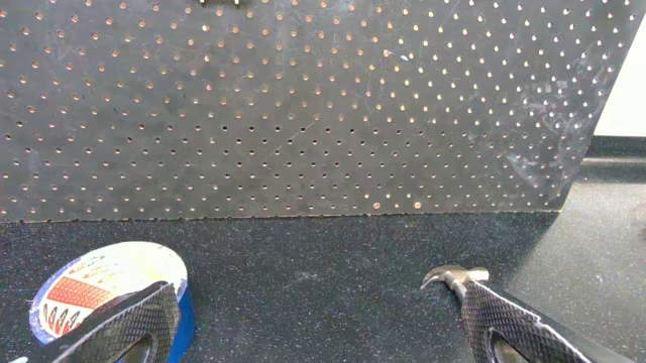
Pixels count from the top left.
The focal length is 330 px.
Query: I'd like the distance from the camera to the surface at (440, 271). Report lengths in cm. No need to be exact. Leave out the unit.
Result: 31
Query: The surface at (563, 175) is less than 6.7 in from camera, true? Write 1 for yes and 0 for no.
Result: 0
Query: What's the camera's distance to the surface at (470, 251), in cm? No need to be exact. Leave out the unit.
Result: 35
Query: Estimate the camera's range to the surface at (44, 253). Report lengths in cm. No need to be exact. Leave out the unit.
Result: 31
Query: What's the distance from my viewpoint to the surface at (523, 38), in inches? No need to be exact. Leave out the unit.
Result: 13
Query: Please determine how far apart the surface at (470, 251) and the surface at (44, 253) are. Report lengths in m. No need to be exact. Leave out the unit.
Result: 0.42
